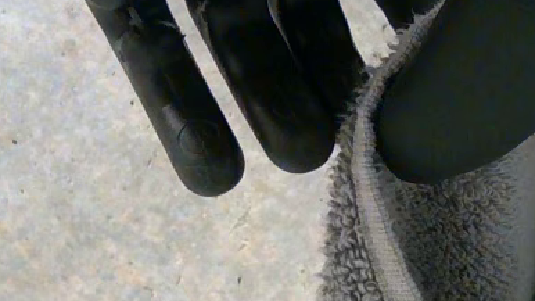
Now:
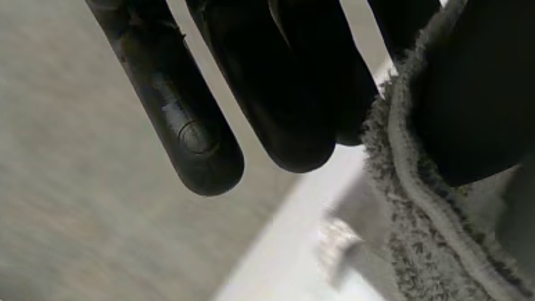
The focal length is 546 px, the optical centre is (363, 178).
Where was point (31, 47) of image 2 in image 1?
[0, 235]
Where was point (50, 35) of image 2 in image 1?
[22, 223]
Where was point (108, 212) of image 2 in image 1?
out of view
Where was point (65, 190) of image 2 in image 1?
out of view
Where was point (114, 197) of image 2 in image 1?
out of view
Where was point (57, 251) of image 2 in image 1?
out of view
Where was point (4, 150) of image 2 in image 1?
out of view
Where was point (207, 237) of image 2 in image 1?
out of view
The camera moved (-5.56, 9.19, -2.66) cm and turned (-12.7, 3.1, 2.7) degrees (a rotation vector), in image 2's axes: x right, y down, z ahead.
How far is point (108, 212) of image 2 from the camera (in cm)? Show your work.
In image 1: out of view, so can't triangulate
Estimated depth ≈ 61.0 cm
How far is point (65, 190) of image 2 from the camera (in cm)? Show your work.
In image 1: out of view, so can't triangulate
Estimated depth ≈ 59.3 cm
